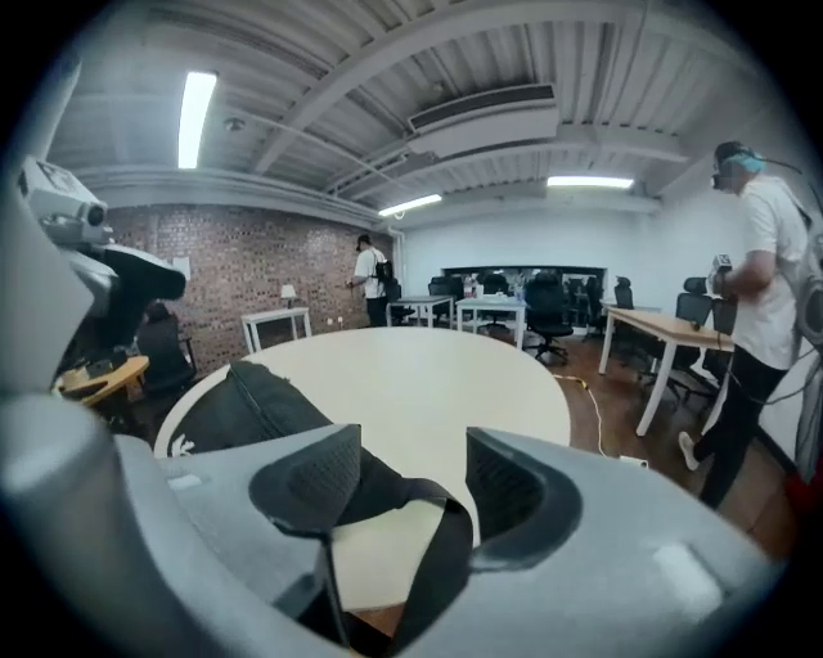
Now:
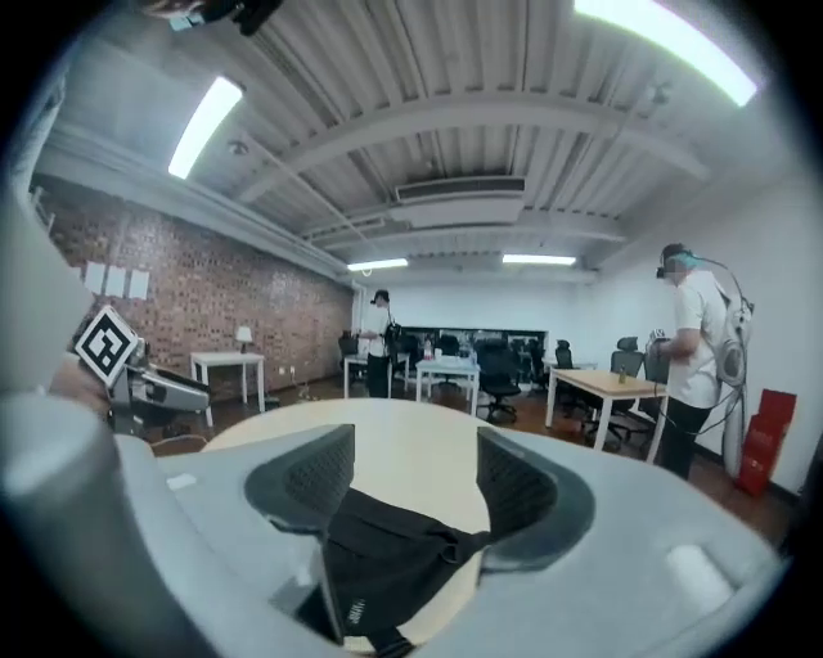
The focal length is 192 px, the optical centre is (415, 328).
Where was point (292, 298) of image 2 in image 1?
[330, 253]
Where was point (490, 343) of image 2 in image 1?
[540, 279]
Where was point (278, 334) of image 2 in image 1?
[321, 288]
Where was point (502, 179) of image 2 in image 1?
[525, 88]
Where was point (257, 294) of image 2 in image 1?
[295, 254]
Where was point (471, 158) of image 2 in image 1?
[483, 71]
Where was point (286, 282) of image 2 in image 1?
[321, 238]
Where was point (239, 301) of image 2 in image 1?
[279, 263]
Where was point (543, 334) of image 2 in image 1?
[602, 272]
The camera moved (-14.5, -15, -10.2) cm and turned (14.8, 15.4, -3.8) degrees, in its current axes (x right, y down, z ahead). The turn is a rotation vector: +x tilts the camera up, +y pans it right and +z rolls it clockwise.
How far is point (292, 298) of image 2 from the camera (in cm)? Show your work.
In image 1: (330, 253)
Lens distortion: too large to triangulate
Depth ≈ 311.9 cm
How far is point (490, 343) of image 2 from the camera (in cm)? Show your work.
In image 1: (540, 279)
Lens distortion: too large to triangulate
Depth ≈ 284.7 cm
